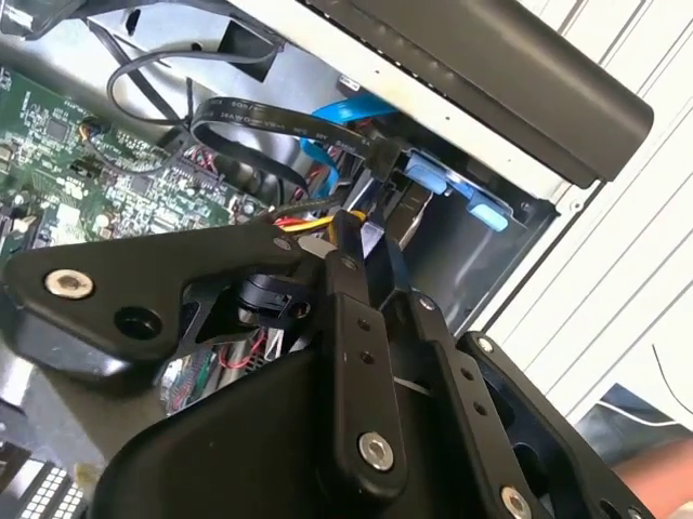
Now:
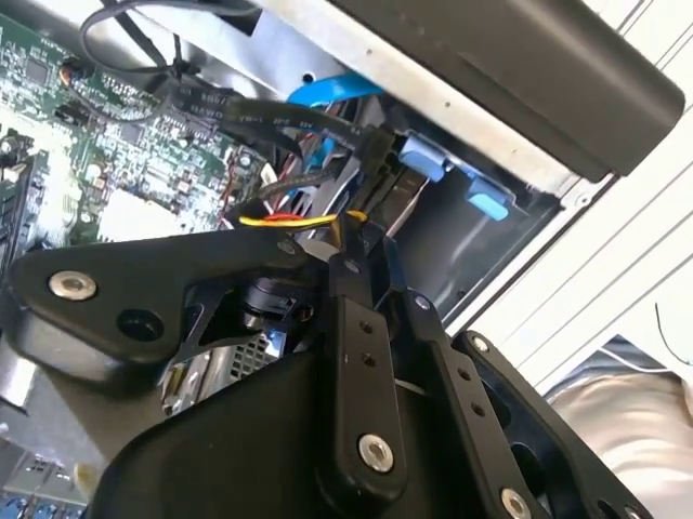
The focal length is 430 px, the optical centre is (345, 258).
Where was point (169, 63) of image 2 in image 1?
[181, 117]
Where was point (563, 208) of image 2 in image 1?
[559, 214]
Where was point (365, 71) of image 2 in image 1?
[374, 89]
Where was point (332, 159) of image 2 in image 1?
[339, 186]
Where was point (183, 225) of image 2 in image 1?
hidden
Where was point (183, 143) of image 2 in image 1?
[190, 192]
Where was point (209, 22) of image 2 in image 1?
[224, 71]
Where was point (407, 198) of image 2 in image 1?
[412, 215]
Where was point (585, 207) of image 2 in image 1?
[578, 212]
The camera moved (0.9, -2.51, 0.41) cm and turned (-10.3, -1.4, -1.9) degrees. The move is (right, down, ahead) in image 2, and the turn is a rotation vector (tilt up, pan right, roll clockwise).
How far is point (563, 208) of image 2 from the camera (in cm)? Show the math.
Match in image 1: (559, 214)
Lens distortion: small
Corrected for the turn = (559, 214) rotated by (10.3, 1.4, 1.9) degrees = (583, 140)
Parallax in y = 140 - 208 = -68 px
Pixels from centre = 140 - 258 = -118 px
Depth = (focal length * move down - pixels from centre * move ahead) / parallax = (430 * (-2.51) - (-118) * 0.41) / (-68) = (-1079.3 - (-48.38)) / (-68) = -1030.92 / (-68) = 15.2 cm
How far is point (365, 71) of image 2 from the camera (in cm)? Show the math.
Match in image 1: (374, 89)
Lens distortion: small
Corrected for the turn = (374, 89) rotated by (10.3, 1.4, 1.9) degrees = (395, -7)
Parallax in y = -7 - 71 = -78 px
Pixels from centre = -7 - 258 = -265 px
Depth = (focal length * move down - pixels from centre * move ahead) / parallax = (430 * (-2.51) - (-265) * 0.41) / (-78) = (-1079.3 - (-108.65)) / (-78) = -970.65 / (-78) = 12.4 cm
